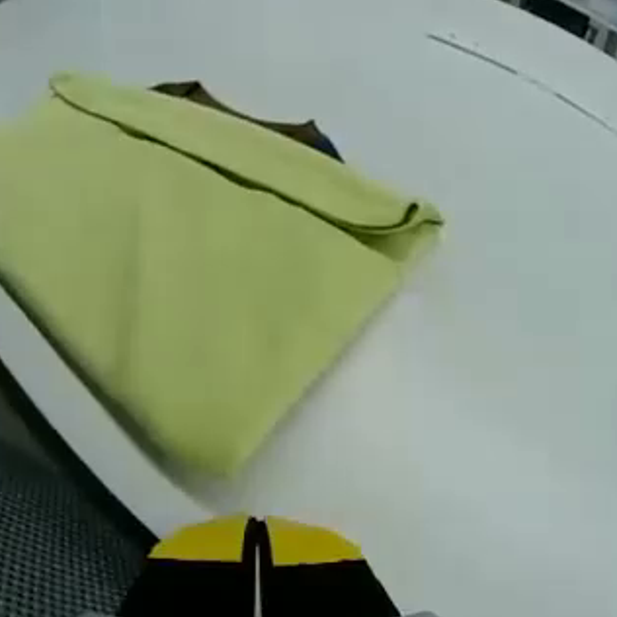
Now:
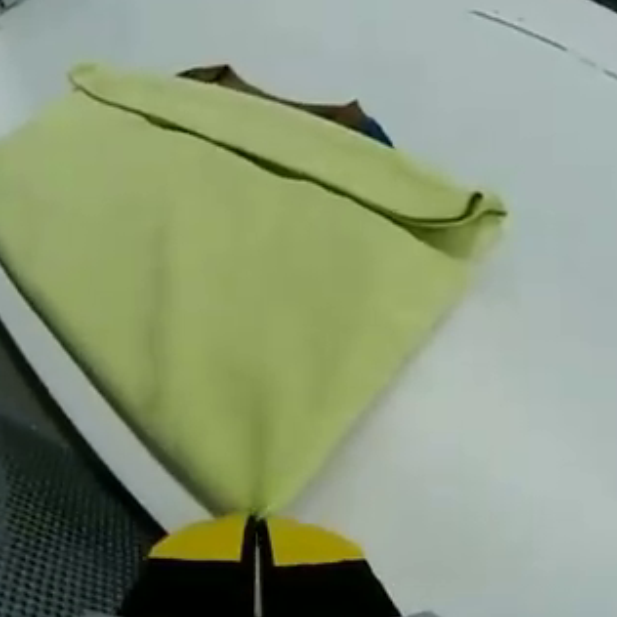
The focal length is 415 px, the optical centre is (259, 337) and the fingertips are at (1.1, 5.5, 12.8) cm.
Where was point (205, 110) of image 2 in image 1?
[176, 123]
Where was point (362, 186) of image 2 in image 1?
[314, 197]
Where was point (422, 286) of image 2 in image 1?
[362, 286]
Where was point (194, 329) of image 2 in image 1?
[153, 322]
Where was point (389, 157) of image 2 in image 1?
[339, 171]
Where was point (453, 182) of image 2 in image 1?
[395, 194]
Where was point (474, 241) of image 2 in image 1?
[412, 246]
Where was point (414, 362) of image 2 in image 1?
[349, 354]
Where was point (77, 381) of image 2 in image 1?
[49, 364]
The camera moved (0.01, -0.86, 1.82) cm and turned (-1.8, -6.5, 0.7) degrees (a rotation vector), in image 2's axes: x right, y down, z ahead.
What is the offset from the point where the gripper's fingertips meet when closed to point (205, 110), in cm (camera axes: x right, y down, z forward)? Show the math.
Same point in image 1: (176, 123)
Lens distortion: too large to triangulate
Estimated depth ≈ 23.5 cm
Right of the camera ≈ -3.4 cm
Down from the camera ≈ -14.5 cm
From the fingertips = (right, down, depth) - fingertips = (-3.4, -14.5, 23.5) - (1.1, 5.5, 12.8) = (-4.5, -20.0, 10.7) cm
Between the fingers? no
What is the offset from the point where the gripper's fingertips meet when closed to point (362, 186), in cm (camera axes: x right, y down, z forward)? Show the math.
Same point in image 1: (314, 197)
Lens distortion: too large to triangulate
Estimated depth ≈ 18.2 cm
Right of the camera ≈ 4.8 cm
Down from the camera ≈ -7.1 cm
From the fingertips = (right, down, depth) - fingertips = (4.8, -7.1, 18.2) - (1.1, 5.5, 12.8) = (3.7, -12.6, 5.4) cm
Between the fingers? no
